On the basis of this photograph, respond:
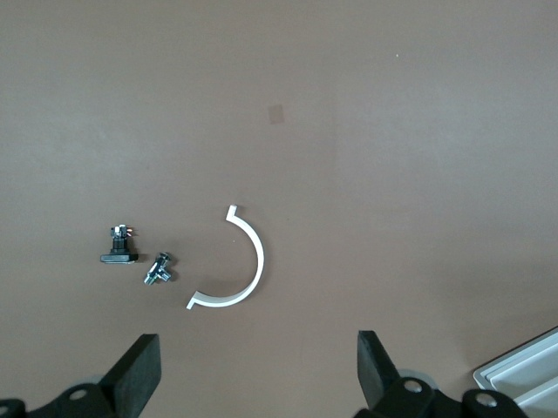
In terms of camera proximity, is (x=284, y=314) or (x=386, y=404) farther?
(x=284, y=314)

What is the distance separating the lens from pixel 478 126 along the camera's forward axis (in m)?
0.545

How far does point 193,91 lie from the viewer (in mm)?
556

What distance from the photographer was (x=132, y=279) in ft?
1.942

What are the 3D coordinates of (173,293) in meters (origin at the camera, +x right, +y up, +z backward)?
(-0.191, -0.141, -0.591)

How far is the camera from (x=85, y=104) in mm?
564

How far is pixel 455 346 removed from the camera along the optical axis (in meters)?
0.582

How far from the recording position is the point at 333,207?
566mm

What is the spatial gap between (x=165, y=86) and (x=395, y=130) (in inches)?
15.19

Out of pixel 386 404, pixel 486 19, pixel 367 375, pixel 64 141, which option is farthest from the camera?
pixel 64 141

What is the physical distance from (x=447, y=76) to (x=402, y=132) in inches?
4.47

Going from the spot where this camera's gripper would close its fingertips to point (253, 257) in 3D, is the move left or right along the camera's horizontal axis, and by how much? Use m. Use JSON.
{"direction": "left", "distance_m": 0.038}

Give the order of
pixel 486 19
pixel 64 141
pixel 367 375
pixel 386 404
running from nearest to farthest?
pixel 386 404 < pixel 367 375 < pixel 486 19 < pixel 64 141

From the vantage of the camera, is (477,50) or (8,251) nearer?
(477,50)

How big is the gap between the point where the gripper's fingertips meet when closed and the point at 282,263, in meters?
0.416

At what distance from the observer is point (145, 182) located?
22.60 inches

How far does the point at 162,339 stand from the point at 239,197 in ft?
0.955

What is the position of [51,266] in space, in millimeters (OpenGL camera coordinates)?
(-408, -96, -594)

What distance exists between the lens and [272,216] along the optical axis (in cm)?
57.2

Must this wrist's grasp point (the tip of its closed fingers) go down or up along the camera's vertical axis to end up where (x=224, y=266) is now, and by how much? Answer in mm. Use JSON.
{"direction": "down", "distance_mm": 30}

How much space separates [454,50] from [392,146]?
0.585ft

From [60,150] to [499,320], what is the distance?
0.806m

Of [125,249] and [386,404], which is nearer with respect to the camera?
[386,404]

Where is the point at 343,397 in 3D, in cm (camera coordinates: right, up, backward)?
(11.1, -33.0, -59.9)

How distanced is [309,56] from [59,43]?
0.415m

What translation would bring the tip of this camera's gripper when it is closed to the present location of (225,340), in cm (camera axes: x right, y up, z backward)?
(-8.9, -16.5, -43.3)

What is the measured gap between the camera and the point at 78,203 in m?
0.581
